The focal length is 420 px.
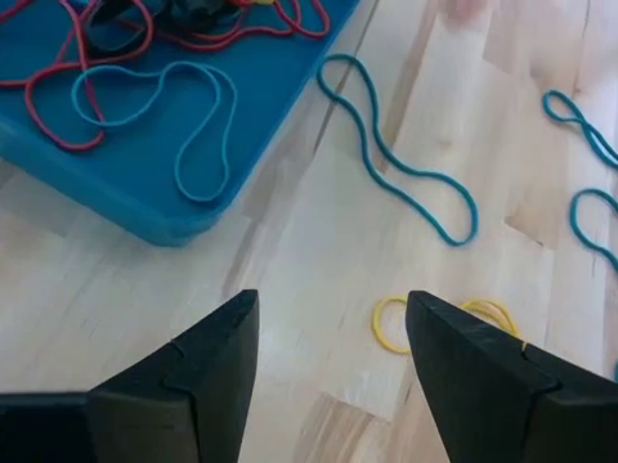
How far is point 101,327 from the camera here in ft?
0.58

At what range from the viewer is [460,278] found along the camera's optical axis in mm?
250

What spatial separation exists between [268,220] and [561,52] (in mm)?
309

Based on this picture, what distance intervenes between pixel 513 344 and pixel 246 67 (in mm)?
211

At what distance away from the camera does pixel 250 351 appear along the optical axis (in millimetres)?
90

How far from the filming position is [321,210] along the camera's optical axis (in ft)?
0.76

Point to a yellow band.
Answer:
(491, 310)

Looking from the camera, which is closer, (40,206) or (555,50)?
(40,206)

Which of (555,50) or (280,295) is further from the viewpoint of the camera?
(555,50)

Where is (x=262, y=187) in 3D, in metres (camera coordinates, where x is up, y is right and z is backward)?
(0.024, -0.025, -0.222)

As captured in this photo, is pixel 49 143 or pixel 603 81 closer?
pixel 49 143

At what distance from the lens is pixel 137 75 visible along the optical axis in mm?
210

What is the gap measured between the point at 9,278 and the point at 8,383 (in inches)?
1.66

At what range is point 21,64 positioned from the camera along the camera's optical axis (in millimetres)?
194

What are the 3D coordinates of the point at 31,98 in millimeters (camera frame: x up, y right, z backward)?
(62, -130, -190)

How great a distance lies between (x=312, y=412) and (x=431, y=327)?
5.01 inches

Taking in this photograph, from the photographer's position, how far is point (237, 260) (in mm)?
206

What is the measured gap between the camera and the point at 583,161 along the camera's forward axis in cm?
32.3
